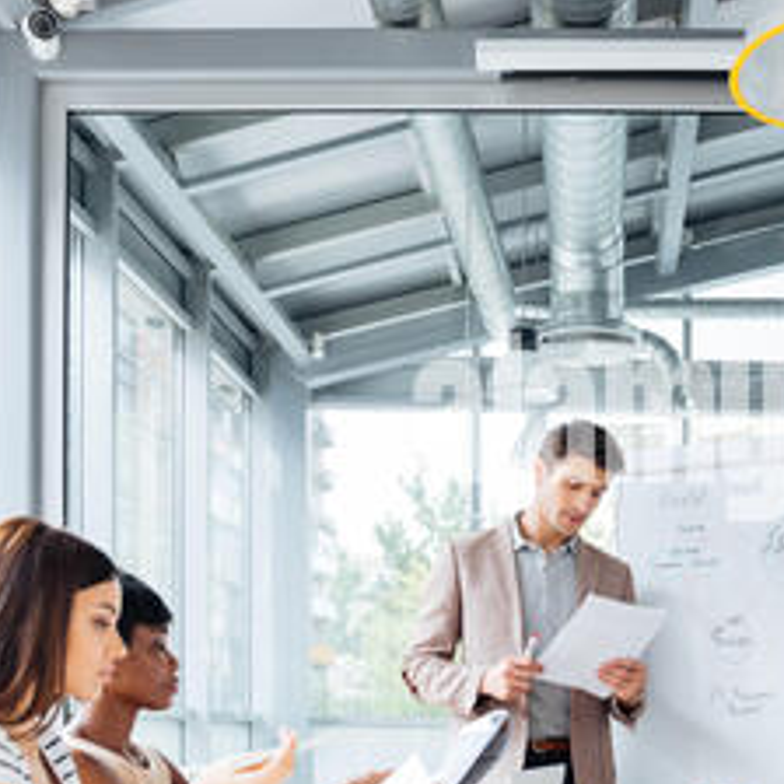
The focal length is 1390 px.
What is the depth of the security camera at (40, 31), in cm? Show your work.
Edge pixels: (40, 8), (40, 61)
Actual size ≈ 12.0 cm
Size in the image = 61 − 8 = 53 px
Depth = focal length × actual size / size in the image = 1390 × 12.0 / 53 = 314.7 cm
